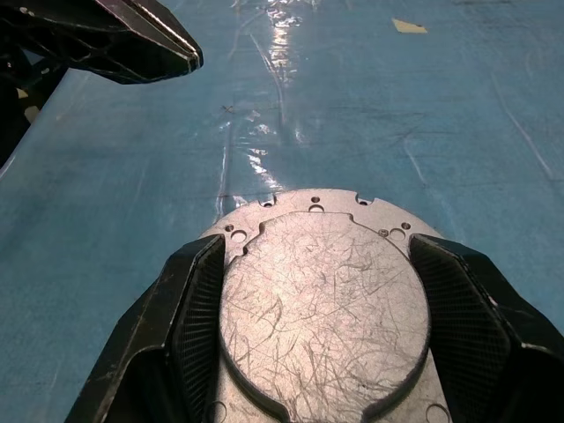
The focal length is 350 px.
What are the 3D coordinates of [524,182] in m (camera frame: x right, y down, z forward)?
(0.130, -0.017, 0.182)

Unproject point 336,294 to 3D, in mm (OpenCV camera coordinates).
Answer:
(14, 19, 83)

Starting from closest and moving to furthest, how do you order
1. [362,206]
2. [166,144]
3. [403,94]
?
[362,206] → [166,144] → [403,94]

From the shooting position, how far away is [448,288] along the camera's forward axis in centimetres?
7.8

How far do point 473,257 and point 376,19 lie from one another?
0.303 meters

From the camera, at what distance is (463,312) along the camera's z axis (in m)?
0.071

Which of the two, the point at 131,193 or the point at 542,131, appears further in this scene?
the point at 542,131

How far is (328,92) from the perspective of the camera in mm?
239

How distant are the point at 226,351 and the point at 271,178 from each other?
0.123 metres

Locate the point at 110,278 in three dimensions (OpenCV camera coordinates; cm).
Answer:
(-7.4, 2.8, 15.1)

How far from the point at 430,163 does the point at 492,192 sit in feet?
0.112

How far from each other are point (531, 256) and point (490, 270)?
4.12 inches

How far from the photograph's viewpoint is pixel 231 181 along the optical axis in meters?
0.187

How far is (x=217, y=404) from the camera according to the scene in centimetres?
7.2

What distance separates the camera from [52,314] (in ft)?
0.464

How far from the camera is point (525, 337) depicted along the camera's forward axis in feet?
0.191

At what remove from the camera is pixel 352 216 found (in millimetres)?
109

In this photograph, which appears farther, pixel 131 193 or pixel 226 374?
pixel 131 193

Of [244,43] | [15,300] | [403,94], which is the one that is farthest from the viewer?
[244,43]

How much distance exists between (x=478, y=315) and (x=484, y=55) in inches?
10.89

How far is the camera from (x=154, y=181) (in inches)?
7.34

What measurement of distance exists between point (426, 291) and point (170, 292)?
0.063m

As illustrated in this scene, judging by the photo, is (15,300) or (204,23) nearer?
(15,300)
